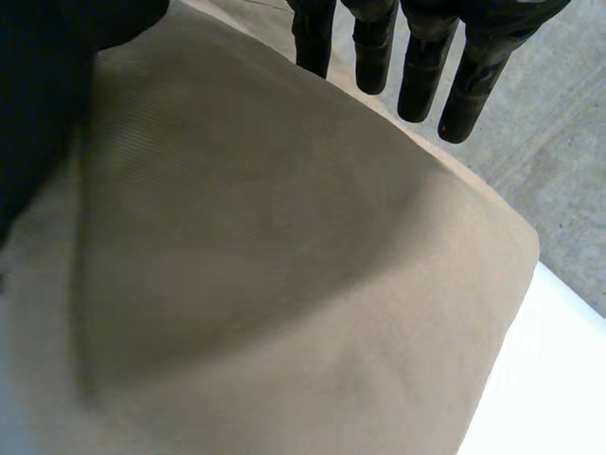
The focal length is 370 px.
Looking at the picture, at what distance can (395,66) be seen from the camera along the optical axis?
2.278 ft

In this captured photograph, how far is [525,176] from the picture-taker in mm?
564

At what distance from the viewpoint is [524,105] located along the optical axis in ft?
1.852

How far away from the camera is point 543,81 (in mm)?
549

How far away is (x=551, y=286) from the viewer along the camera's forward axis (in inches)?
17.15

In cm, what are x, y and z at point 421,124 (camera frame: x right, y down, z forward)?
(21.9, -17.9, 66.8)

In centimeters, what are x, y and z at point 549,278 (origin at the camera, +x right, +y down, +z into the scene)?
(32.0, 6.9, 47.3)

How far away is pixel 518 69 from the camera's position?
1.867 feet

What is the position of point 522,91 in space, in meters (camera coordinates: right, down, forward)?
(0.341, -0.204, 0.566)

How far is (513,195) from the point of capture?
574 mm

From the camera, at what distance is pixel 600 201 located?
1.664 ft

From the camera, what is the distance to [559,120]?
21.14 inches

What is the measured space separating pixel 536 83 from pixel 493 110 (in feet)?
0.214
